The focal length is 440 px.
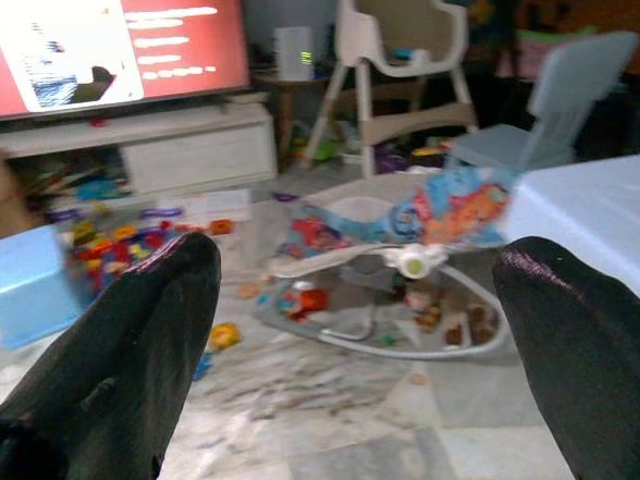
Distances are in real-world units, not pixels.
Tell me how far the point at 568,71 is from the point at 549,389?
1232 mm

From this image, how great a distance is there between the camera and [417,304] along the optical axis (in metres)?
1.157

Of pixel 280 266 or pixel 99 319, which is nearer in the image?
pixel 99 319

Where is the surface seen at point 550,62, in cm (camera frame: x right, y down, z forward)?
(54.9, -42.3, 103.7)

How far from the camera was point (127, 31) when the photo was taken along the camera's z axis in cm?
154.4

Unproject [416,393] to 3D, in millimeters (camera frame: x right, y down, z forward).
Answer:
(215, 342, 990)

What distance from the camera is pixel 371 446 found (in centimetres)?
90.6

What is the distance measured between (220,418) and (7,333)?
0.632 m

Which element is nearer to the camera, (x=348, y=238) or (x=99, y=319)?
(x=99, y=319)

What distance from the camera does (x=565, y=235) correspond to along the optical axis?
286 millimetres

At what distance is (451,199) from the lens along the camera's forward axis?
1169 millimetres

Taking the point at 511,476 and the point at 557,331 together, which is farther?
the point at 511,476

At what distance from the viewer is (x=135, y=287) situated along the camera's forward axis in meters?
0.072

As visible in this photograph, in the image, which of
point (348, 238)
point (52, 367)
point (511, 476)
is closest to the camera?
point (52, 367)

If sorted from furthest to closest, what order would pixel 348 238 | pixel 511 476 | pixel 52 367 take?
pixel 348 238, pixel 511 476, pixel 52 367

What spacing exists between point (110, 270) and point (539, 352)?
4.664 feet

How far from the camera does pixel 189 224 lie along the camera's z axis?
1587 millimetres

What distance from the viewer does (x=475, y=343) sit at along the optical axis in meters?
1.056

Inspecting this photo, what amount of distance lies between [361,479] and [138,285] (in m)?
0.917

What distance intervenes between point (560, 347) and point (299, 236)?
1096 mm

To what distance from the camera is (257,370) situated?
106.1 centimetres

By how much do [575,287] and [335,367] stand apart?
1.023m

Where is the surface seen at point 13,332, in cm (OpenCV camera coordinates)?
(-79.3, 23.9, 115.0)
